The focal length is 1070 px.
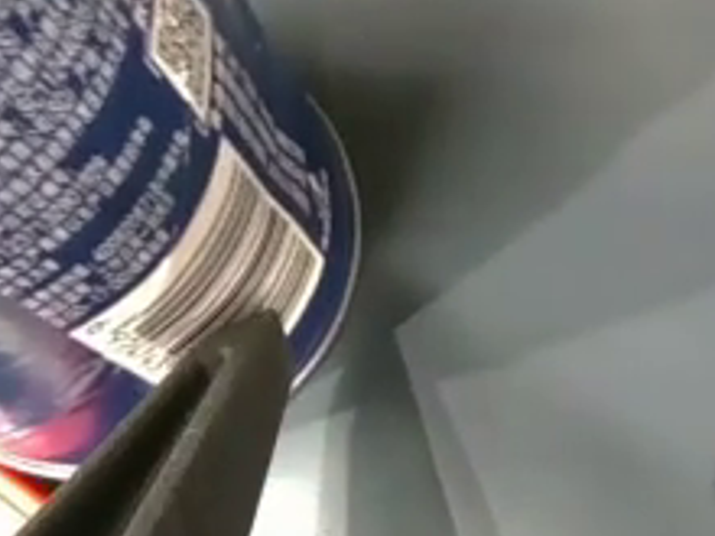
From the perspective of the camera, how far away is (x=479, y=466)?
5.64 inches

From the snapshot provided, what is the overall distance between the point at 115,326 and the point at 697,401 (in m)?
0.074

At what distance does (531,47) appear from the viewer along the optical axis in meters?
0.166

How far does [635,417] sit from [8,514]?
0.092 meters

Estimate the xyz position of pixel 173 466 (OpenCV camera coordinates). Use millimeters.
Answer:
(-16, 18, 102)

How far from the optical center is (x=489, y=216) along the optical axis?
15.7cm

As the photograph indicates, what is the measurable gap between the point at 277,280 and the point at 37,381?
2.9cm

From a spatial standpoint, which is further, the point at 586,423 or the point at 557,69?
the point at 557,69

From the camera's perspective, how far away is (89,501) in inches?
3.88

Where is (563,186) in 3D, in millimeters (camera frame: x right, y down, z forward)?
(30, -12, 156)

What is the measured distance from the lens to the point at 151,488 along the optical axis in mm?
100

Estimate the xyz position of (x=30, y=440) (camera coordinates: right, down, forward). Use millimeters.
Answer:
(-37, 21, 135)

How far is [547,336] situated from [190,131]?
0.197 ft

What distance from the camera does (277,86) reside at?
0.135 metres

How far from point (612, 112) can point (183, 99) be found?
0.074m

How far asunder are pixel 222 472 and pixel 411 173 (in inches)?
2.54

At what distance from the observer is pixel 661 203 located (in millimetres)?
152

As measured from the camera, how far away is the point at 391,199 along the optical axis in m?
0.161

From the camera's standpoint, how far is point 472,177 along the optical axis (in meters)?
0.160
